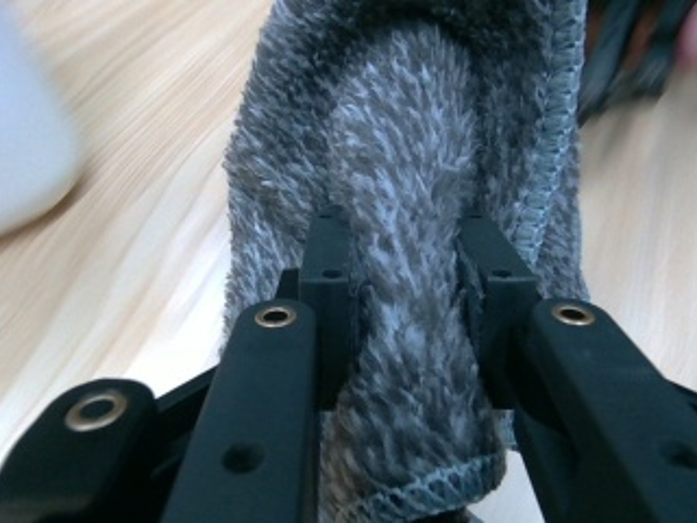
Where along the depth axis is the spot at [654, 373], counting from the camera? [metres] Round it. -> 0.06 metres
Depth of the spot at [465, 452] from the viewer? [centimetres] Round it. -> 8 centimetres
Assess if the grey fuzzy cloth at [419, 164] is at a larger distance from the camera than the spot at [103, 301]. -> Nope
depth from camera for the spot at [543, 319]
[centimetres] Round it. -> 7 centimetres
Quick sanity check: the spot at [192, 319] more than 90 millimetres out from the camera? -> Yep
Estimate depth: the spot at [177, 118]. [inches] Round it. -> 10 inches
